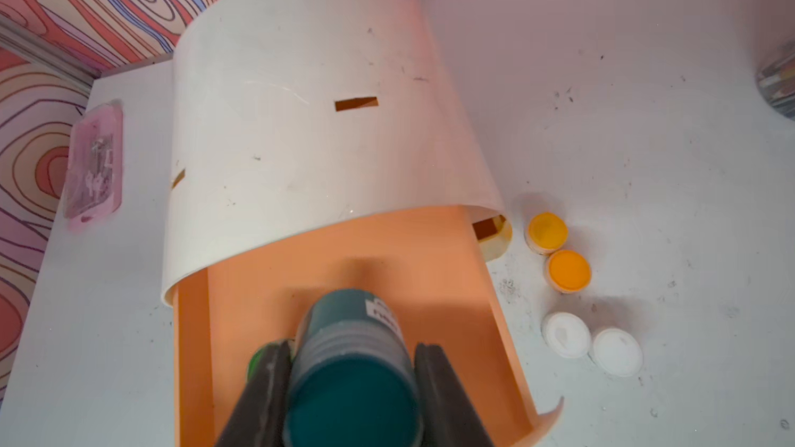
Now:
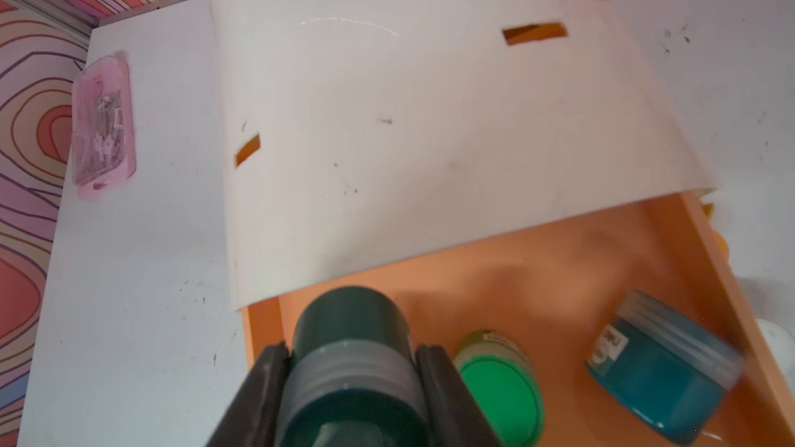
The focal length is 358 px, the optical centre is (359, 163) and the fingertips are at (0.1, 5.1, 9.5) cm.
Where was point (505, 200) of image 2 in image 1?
[318, 208]
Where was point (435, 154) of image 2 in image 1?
[283, 180]
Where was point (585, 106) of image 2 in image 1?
[382, 149]
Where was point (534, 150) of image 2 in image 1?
[342, 177]
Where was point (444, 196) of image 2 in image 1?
[283, 206]
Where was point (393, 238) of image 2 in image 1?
[250, 234]
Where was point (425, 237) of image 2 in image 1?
[268, 232]
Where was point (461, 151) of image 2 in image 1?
[296, 178]
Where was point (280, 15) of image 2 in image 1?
[207, 85]
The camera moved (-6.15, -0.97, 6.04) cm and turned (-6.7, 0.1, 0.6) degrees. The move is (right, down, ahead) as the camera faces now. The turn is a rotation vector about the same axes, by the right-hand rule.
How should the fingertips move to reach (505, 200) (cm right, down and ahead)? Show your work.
In image 1: (318, 208)
Lens distortion: small
Without the rotation = (318, 208) rotated by (6.7, -0.1, -0.6) degrees = (318, 166)
Disparity in x = 318 − 505 = -187 px
Pixels from centre = 318 − 359 = -41 px
Depth = (focal length × move right − pixels from centre × move ahead) ÷ disparity = (358 × (-6.15) − (-41) × 6.04) ÷ (-187) = (-2201.7 − (-247.64)) ÷ (-187) = -1954.06 ÷ (-187) = 10.4 cm
Right of the camera = (x − centre x) × depth ÷ focal length = (505 − 359) × 10.4 ÷ 358 = 4.2 cm
Down from the camera = (y − centre y) × depth ÷ focal length = (200 − 163) × 10.4 ÷ 358 = 1.1 cm
From the fingertips = (right, down, depth) − fingertips = (4.2, 1.1, 10.4) − (0.1, 5.1, 9.5) = (4.1, -4.0, 0.9) cm
Between the fingers? no
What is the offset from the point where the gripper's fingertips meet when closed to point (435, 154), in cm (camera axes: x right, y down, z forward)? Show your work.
In image 1: (283, 180)
Lens distortion: small
Without the rotation = (283, 180) rotated by (6.7, -0.1, -0.6) degrees = (282, 139)
Disparity in x = 282 − 435 = -153 px
Pixels from centre = 282 − 359 = -77 px
Depth = (focal length × move right − pixels from centre × move ahead) ÷ disparity = (358 × (-6.15) − (-77) × 6.04) ÷ (-153) = (-2201.7 − (-465.08)) ÷ (-153) = -1736.62 ÷ (-153) = 11.4 cm
Right of the camera = (x − centre x) × depth ÷ focal length = (435 − 359) × 11.4 ÷ 358 = 2.4 cm
Down from the camera = (y − centre y) × depth ÷ focal length = (154 − 163) × 11.4 ÷ 358 = -0.3 cm
From the fingertips = (right, down, depth) − fingertips = (2.4, -0.3, 11.4) − (0.1, 5.1, 9.5) = (2.3, -5.4, 1.9) cm
Between the fingers? no
